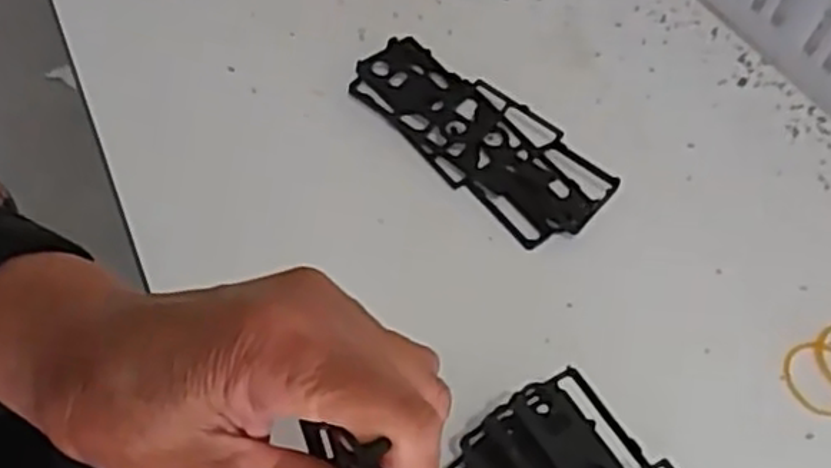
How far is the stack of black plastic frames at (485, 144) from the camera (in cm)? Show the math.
Opposite edges: (377, 51), (586, 226)
True size ≈ 12.0 cm
Apparent size = √((586 − 377)² + (226 − 51)²) = 273 px
Focal length ≈ 900 px
Depth = focal length × true size ÷ apparent size = 900 × 12.0 ÷ 273 = 39.6 cm
